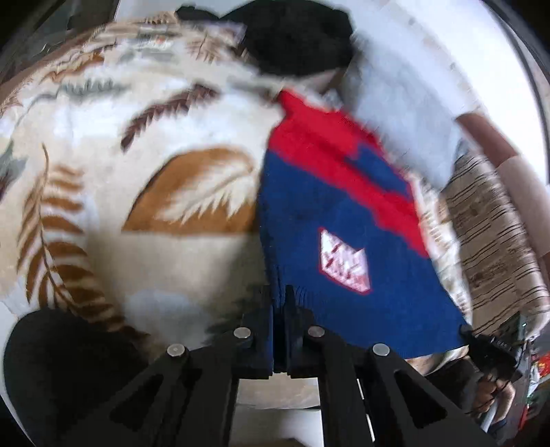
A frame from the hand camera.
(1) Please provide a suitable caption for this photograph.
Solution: A garment lies on leaf-patterned bedding in front of a robotic gripper.
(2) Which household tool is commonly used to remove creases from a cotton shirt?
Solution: A clothes iron.
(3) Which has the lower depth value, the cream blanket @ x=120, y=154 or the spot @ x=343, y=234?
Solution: The cream blanket.
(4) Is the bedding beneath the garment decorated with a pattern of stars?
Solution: No, it is decorated with leaves.
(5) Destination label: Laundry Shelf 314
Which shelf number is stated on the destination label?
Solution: The destination label states shelf number 314.
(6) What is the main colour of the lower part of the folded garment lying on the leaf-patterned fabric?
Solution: The lower part of the garment is mainly blue.
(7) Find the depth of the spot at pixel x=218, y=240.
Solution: Approx. 0.171 metres.
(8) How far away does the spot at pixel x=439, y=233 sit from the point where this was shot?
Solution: Approx. 0.516 metres.
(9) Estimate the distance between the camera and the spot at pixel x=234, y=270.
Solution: Approx. 0.167 metres.
